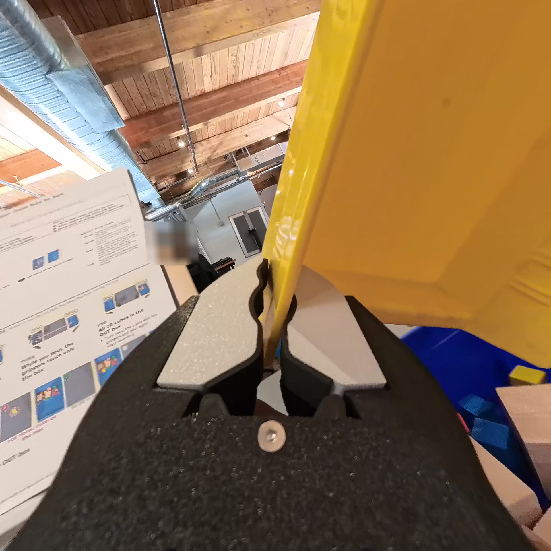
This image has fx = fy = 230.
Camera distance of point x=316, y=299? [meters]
About 0.093 meters.
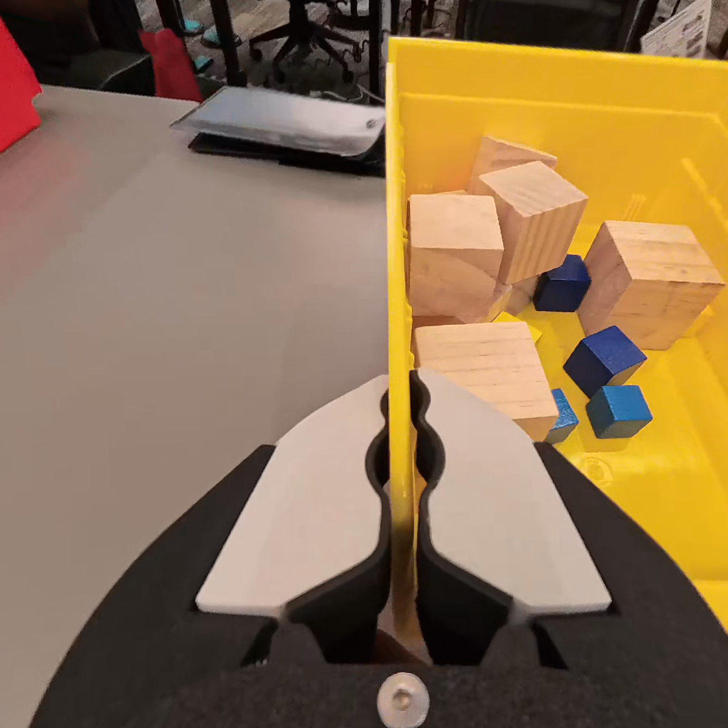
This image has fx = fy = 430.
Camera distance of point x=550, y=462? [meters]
About 0.084 meters.
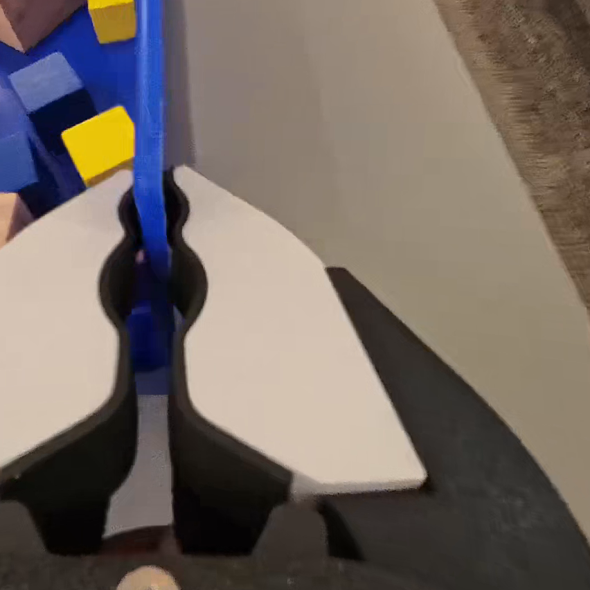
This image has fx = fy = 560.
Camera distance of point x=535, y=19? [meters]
About 1.172 meters.
